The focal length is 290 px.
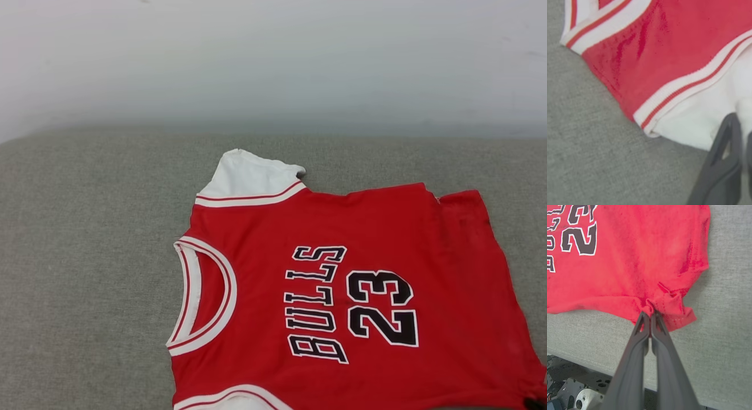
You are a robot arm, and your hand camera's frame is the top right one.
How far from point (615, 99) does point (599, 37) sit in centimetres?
4.5

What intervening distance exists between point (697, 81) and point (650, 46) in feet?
0.182

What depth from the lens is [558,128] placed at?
19.3 cm

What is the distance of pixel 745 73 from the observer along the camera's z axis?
0.156 meters

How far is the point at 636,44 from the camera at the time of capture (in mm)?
209

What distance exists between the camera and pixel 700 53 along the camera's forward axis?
194 millimetres

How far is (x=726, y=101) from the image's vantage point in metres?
0.155

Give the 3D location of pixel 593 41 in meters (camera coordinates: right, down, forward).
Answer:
(-0.034, -0.040, 0.210)

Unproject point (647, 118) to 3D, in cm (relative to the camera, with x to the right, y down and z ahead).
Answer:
(-0.1, 0.9, 17.1)

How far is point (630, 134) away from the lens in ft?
0.621

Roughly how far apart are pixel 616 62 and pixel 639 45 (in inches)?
0.78

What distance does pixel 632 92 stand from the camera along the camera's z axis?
19.1 cm

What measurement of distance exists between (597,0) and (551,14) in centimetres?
3.1

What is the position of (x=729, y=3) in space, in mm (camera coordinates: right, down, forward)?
(60, -80, 221)

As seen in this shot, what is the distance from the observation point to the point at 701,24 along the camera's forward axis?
0.212m

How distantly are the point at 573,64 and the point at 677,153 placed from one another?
0.289ft

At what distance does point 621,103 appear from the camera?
19.4 cm

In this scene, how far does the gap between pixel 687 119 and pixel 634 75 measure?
0.176ft
